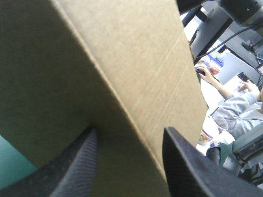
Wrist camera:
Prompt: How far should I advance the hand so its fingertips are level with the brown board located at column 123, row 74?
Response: 0.009 m

